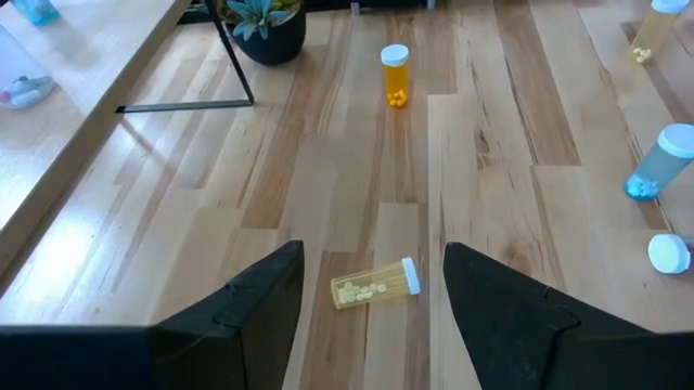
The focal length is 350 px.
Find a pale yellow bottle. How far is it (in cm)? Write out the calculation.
Location: (654, 33)
Edges: (644, 21), (670, 35)
Apparent span = √((670 − 644)² + (35 − 21)²) = 30 px
True span ≈ 3.0 cm
Distance from the camera = focal length × true span / apparent span = 350 × 3.0 / 30 = 35.0 cm
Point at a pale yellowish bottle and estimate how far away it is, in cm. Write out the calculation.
Location: (386, 282)
Edges: (332, 291), (416, 275)
Apparent span = √((416 − 332)² + (291 − 275)²) = 86 px
True span ≈ 6.8 cm
Distance from the camera = focal length × true span / apparent span = 350 × 6.8 / 86 = 27.7 cm
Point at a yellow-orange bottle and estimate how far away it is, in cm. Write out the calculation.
Location: (396, 52)
Edges: (394, 44), (394, 106)
Apparent span = 106 − 44 = 62 px
True span ≈ 6.5 cm
Distance from the camera = focal length × true span / apparent span = 350 × 6.5 / 62 = 36.7 cm
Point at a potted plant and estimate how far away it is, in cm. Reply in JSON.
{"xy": [266, 22], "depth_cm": 39.7}
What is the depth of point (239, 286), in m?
0.073
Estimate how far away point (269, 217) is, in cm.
33.0
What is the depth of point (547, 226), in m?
0.282
